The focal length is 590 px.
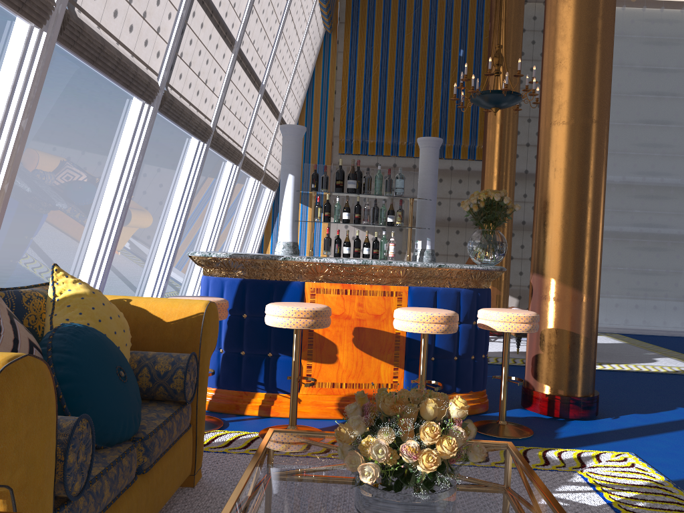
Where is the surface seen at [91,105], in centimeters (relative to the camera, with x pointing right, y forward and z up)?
(-1032, 2319, 617)

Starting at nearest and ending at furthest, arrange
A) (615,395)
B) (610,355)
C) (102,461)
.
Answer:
1. (102,461)
2. (615,395)
3. (610,355)

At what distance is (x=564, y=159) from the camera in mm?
4218

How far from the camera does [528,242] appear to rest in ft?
34.4

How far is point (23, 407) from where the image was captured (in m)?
1.24

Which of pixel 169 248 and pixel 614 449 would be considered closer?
pixel 614 449

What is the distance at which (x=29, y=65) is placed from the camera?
3.02 m

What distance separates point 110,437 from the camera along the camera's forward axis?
6.20 ft

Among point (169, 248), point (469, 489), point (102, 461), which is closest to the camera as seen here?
point (102, 461)

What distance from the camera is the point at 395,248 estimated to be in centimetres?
537

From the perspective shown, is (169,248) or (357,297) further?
(169,248)

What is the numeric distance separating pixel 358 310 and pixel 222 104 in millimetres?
3319

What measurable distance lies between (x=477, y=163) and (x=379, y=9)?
3.19 m

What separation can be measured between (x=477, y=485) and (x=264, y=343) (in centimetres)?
168

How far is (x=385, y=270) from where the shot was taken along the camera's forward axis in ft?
12.9

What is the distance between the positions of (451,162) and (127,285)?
18.5 m

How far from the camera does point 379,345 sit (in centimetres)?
398

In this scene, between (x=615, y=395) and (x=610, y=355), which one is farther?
(x=610, y=355)

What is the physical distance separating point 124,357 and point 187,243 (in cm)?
2577

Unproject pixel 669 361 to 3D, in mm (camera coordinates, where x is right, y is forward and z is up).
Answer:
(3769, 7091, -1184)

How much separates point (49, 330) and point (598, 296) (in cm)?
358

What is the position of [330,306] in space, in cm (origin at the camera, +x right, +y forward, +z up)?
(-16, 393, -29)

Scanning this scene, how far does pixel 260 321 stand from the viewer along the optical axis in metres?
3.90
